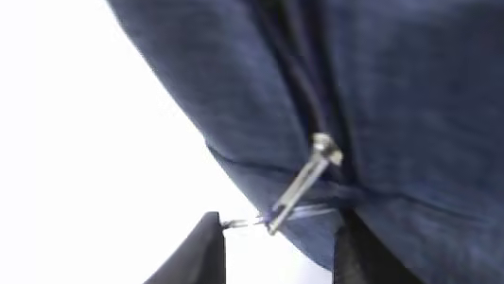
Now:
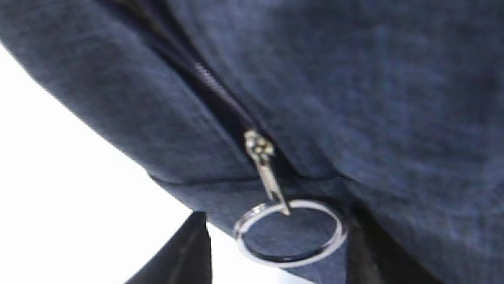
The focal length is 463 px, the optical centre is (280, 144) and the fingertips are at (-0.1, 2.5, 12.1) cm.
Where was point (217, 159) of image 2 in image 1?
[281, 148]
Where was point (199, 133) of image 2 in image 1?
[271, 119]
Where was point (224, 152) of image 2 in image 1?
[290, 144]
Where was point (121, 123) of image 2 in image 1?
[196, 91]
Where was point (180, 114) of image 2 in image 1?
[258, 95]
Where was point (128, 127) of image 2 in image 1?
[201, 96]
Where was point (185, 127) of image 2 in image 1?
[259, 109]
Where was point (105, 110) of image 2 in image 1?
[185, 75]
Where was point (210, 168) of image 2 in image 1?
[271, 155]
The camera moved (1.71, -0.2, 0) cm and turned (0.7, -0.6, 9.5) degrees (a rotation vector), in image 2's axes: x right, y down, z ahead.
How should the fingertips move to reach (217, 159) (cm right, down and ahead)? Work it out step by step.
In image 1: (281, 148)
Lens distortion: small
Without the rotation = (281, 148) rotated by (-0.7, 0.6, -9.5) degrees = (287, 153)
Parallax in x = 287 - 217 = 70 px
Pixels from centre = 287 - 280 = 7 px
Depth = (focal length * move right - pixels from centre * move ahead) / parallax = (463 * 1.71 - 7 * 0) / 70 = (791.73 - 0) / 70 = 791.73 / 70 = 11.3 cm
Right of the camera = (x - centre x) * depth / focal length = (217 - 280) * 11.3 / 463 = -1.5 cm
Down from the camera = (y - centre y) * depth / focal length = (159 - 144) * 11.3 / 463 = 0.4 cm
From the fingertips = (right, down, depth) - fingertips = (-1.5, 0.4, 11.3) - (-0.1, 2.5, 12.1) = (-1.4, -2.1, -0.8) cm
Would closing now pinch that exact spot? no
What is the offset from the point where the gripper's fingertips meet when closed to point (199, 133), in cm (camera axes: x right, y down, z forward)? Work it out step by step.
In image 1: (271, 119)
Lens distortion: small
Without the rotation = (271, 119) rotated by (-0.7, 0.6, -9.5) degrees = (272, 126)
Parallax in x = 272 - 199 = 73 px
Pixels from centre = 272 - 280 = -8 px
Depth = (focal length * move right - pixels from centre * move ahead) / parallax = (463 * 1.71 - (-8) * 0) / 73 = (791.73 - 0) / 73 = 791.73 / 73 = 10.8 cm
Right of the camera = (x - centre x) * depth / focal length = (199 - 280) * 10.8 / 463 = -1.9 cm
Down from the camera = (y - centre y) * depth / focal length = (133 - 144) * 10.8 / 463 = -0.3 cm
From the fingertips = (right, down, depth) - fingertips = (-1.9, -0.3, 10.8) - (-0.1, 2.5, 12.1) = (-1.8, -2.8, -1.3) cm
Would closing now pinch that exact spot? no
